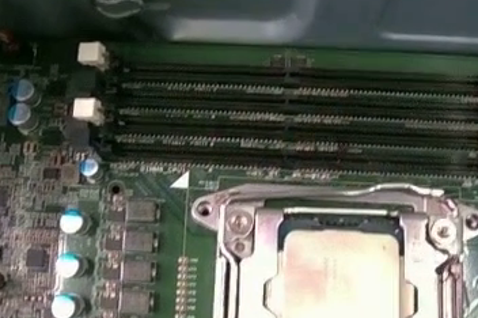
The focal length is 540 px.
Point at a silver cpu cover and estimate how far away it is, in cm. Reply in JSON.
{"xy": [341, 279], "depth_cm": 17.8}
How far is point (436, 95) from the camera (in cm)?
19.5
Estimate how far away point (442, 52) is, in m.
0.197
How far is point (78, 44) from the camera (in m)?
0.201
